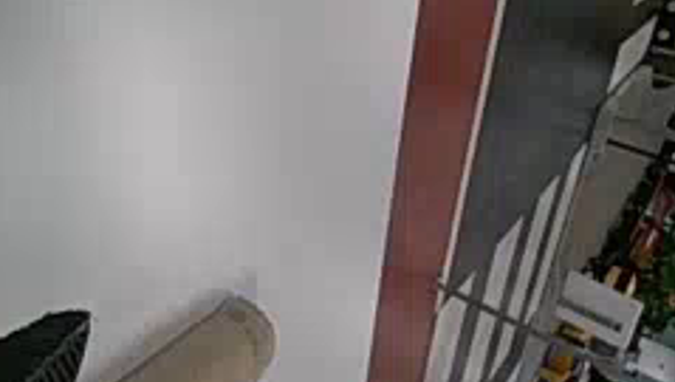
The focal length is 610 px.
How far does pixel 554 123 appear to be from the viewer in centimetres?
495.2

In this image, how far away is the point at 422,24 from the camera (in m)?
2.351

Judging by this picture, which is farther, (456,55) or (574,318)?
(574,318)

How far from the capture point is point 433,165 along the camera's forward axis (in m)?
2.994

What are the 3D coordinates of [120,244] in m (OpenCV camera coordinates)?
(-0.119, 0.029, 0.338)

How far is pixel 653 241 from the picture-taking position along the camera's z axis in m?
11.933

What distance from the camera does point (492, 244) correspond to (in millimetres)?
4599

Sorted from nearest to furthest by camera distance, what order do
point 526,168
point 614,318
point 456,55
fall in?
point 456,55, point 526,168, point 614,318

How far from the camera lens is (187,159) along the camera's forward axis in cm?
35.9

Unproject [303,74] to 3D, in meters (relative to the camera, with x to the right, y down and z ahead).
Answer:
(-0.023, -0.079, 0.413)

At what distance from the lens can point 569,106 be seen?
5206 mm

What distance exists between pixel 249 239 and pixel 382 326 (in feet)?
9.461

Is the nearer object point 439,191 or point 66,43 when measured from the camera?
point 66,43

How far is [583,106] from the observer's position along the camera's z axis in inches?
223.50

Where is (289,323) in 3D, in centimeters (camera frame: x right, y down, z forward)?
(-4.1, 11.1, 52.5)

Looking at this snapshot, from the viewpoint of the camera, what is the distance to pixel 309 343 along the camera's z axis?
1.868ft

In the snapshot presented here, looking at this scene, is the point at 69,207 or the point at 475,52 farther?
the point at 475,52

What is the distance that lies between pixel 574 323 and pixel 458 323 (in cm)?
357.3

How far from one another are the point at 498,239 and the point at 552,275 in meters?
2.936

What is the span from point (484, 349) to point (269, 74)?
224.55 inches

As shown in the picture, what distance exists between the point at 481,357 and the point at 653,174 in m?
9.251

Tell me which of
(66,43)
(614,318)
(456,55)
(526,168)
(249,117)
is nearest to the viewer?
(66,43)

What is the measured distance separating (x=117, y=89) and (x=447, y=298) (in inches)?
153.18
